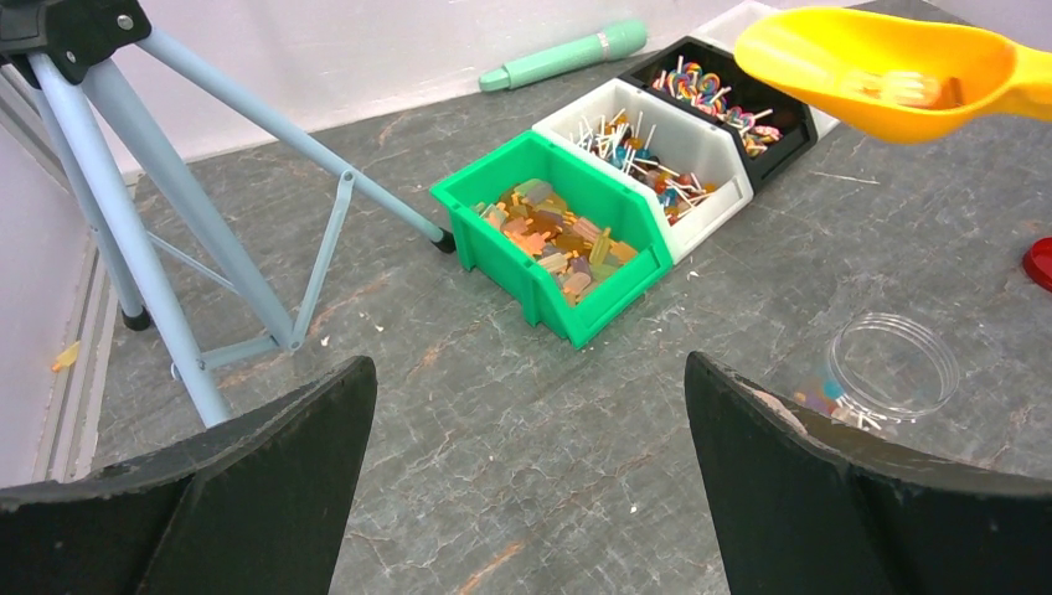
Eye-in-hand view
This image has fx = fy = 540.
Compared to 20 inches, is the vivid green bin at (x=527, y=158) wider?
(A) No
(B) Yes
A
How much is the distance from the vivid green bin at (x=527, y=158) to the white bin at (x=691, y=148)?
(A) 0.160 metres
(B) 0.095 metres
A
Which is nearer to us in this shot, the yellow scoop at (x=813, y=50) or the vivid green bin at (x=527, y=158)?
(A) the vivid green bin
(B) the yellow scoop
B
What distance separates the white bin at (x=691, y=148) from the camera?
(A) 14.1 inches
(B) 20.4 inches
B
